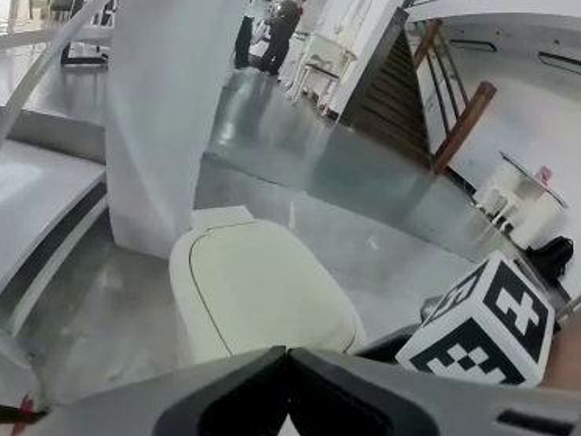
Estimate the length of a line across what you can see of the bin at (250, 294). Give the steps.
True size ≈ 23.3 cm
Opposite edges: (170, 288), (332, 275)
Size in pixels = √((332 - 170)² + (288 - 275)²) = 163 px
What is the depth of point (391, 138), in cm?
259.8
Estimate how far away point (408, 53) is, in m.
3.412
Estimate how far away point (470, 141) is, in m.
3.499
